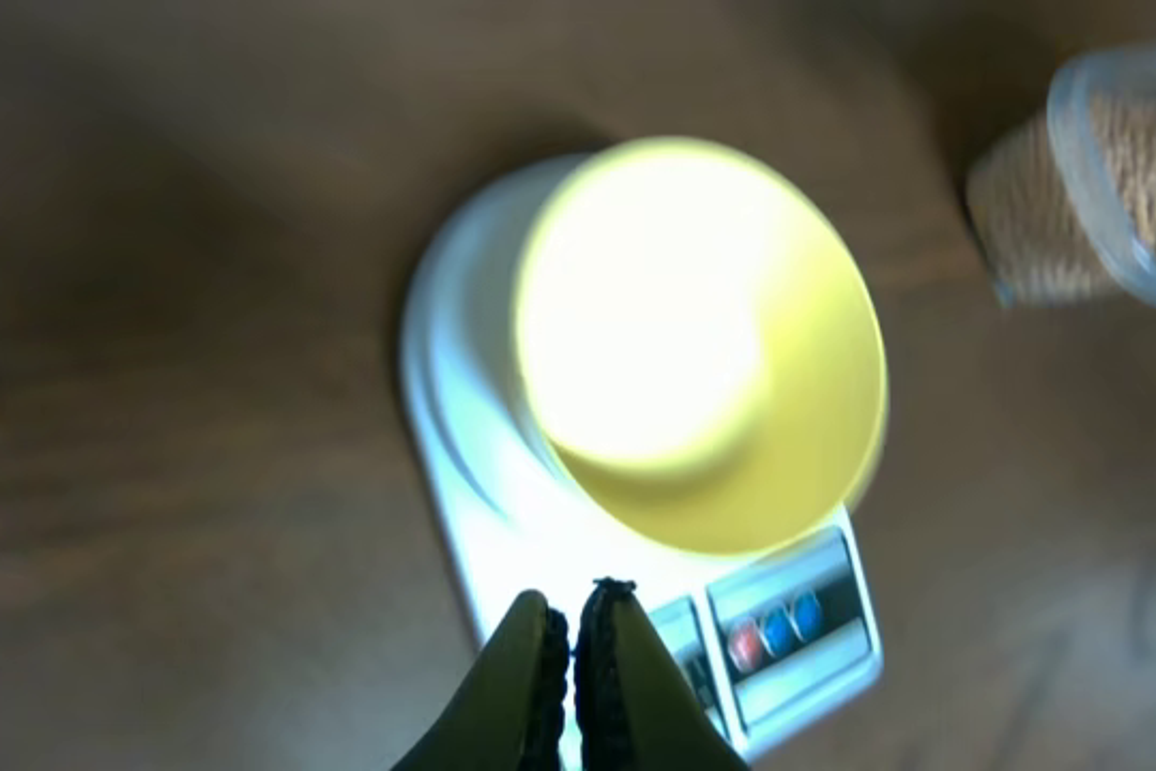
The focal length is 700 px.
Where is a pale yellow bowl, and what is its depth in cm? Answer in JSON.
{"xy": [701, 354], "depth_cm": 23.7}
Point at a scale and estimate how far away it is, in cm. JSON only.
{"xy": [763, 620], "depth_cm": 25.3}
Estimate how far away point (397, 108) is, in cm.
26.0
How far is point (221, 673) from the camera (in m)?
0.20
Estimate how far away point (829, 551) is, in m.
0.27
